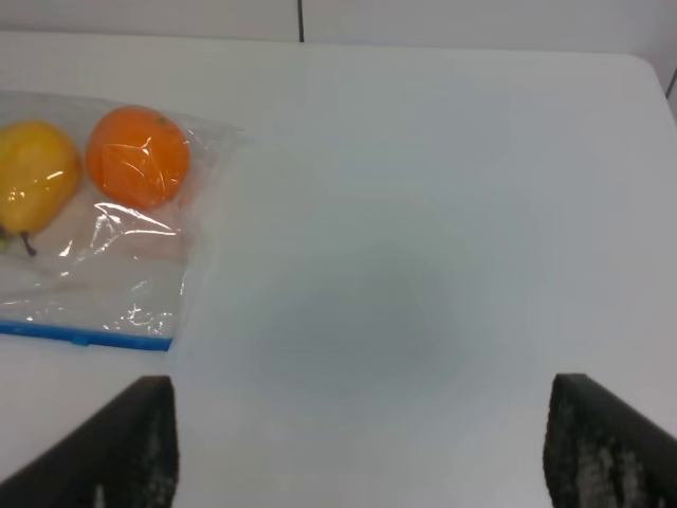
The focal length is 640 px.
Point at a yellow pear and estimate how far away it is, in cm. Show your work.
Location: (40, 166)
Edges: (40, 121), (40, 230)
Size in the image = 230 − 121 = 109 px
True size ≈ 8.5 cm
Distance = focal length × true size ÷ size in the image = 640 × 8.5 ÷ 109 = 49.9 cm
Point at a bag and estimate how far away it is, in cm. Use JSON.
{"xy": [99, 221], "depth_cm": 50.4}
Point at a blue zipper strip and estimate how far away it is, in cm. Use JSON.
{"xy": [83, 338], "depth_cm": 44.0}
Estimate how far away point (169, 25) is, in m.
0.68
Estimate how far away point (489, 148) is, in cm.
57.7
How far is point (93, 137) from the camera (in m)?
0.49
